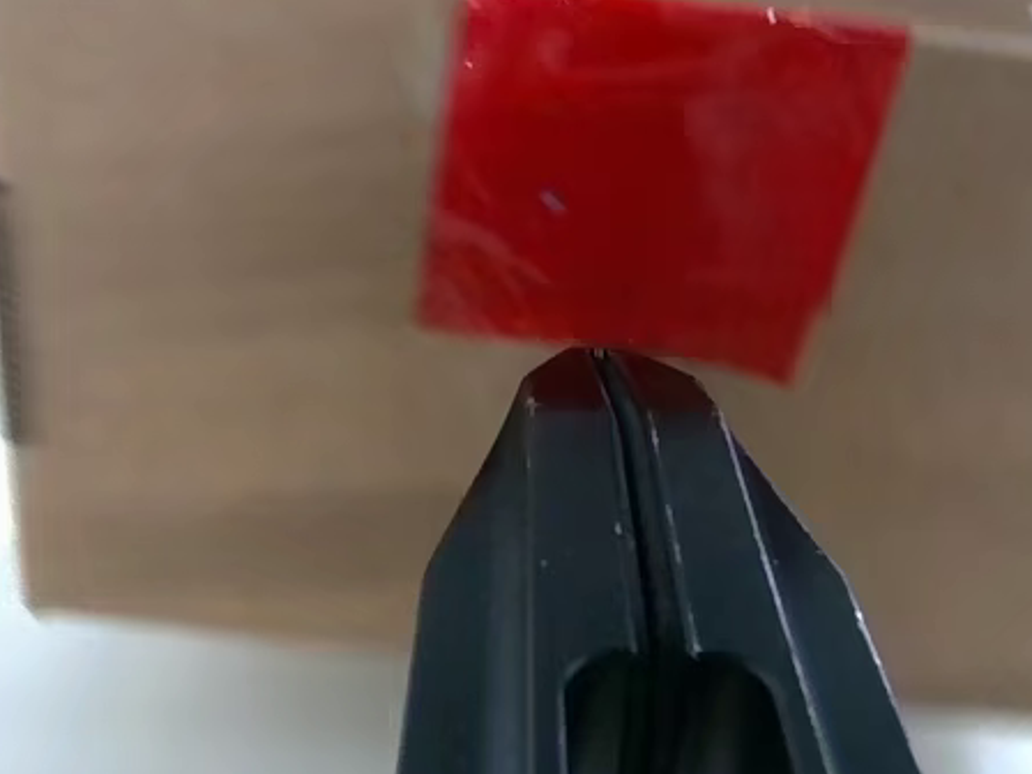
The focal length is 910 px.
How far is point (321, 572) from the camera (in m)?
0.103
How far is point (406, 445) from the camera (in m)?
0.101
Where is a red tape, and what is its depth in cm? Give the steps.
Position in the image: (653, 171)
Opposite edges: (439, 143), (860, 207)
Apparent size = sqrt((860 - 439)^2 + (207 - 143)^2) = 426 px
Actual size: about 4.3 cm
Depth = focal length * actual size / apparent size = 910 * 4.3 / 426 = 9.2 cm
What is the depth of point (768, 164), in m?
0.089
